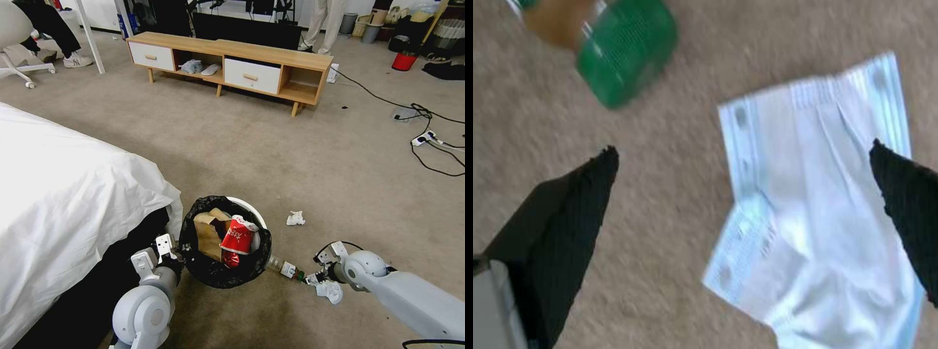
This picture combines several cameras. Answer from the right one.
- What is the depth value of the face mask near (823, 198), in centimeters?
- Close to 14.6 cm.
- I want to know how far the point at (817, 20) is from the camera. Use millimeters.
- I'd say 144 mm.
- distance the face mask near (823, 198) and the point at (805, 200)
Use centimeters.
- About 0.9 cm apart.
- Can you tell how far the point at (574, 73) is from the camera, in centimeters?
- Approximately 16.0 cm.
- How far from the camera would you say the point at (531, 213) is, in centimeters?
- Maybe 8.3 cm.
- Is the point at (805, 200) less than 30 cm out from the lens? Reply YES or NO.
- YES.
